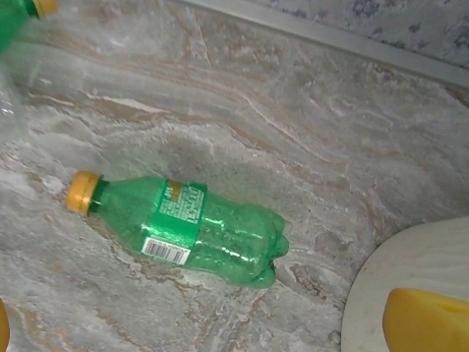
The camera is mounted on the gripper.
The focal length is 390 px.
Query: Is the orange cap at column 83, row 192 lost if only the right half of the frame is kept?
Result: yes
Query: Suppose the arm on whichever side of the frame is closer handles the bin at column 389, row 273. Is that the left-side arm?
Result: no
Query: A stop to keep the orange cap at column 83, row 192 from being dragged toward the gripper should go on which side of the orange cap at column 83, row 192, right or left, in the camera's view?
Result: right
